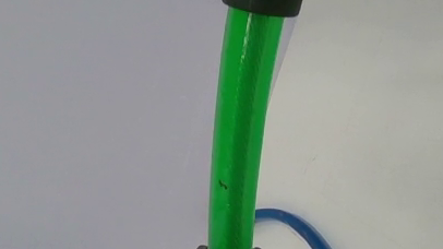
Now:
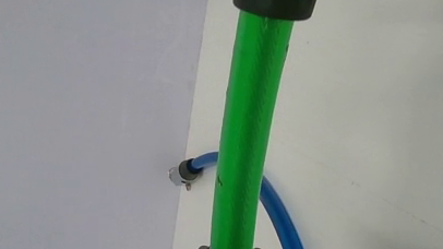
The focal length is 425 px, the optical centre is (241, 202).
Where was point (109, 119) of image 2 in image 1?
[171, 161]
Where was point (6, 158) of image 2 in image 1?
[70, 183]
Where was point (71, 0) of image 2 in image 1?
[159, 52]
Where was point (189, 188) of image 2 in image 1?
hidden
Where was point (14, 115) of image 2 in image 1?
[87, 145]
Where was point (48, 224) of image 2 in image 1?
out of view
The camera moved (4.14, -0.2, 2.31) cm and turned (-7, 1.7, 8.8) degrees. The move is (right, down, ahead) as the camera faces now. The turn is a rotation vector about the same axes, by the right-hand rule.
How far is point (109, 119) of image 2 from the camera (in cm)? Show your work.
Match in image 1: (171, 161)
Lens distortion: small
Corrected for the turn = (171, 161) rotated by (7, -1.7, -8.8) degrees = (147, 120)
Disparity in x = 147 - 109 = 38 px
Pixels from centre = 147 - 241 = -94 px
Depth = (focal length * move right - pixels from centre * move ahead) / disparity = (425 * 4.14 - (-94) * 2.31) / 38 = (1759.5 - (-217.14)) / 38 = 1976.64 / 38 = 52.0 cm
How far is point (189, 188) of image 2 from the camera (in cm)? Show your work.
Match in image 1: hidden, so can't triangulate
Depth by eye ≈ 53.3 cm
